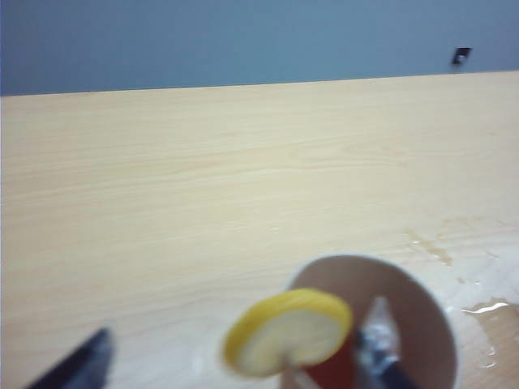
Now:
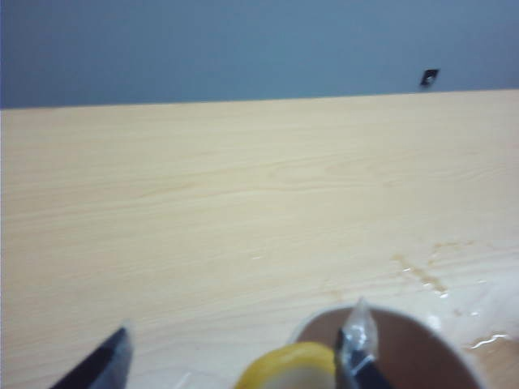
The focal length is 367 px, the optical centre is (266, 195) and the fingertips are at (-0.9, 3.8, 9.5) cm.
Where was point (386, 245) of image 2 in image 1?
[397, 219]
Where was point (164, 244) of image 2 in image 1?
[190, 216]
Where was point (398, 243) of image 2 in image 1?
[409, 218]
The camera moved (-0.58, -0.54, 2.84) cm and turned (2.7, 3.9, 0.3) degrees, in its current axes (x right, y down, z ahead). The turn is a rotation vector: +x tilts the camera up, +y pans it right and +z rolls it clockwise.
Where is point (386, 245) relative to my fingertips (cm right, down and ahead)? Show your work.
In image 1: (397, 219)
Lens distortion: small
Without the rotation = (397, 219) rotated by (-2.7, -3.9, -0.3) degrees = (370, 235)
Disparity in x = 370 - 386 = -16 px
Pixels from centre = 370 - 266 = 104 px
Depth = (focal length * move right - pixels from centre * move ahead) / disparity = (367 * (-0.58) - 104 * 2.84) / (-16) = (-212.86 - 295.36) / (-16) = -508.22 / (-16) = 31.8 cm
Right of the camera = (x - centre x) * depth / focal length = (386 - 266) * 31.8 / 367 = 10.4 cm
Down from the camera = (y - centre y) * depth / focal length = (245 - 195) * 31.8 / 367 = 4.3 cm
Offset = (right, down, depth) - fingertips = (10.4, 4.3, 31.8) - (-0.9, 3.8, 9.5) = (11.3, 0.5, 22.3) cm
Is that point where the fingertips would close? no
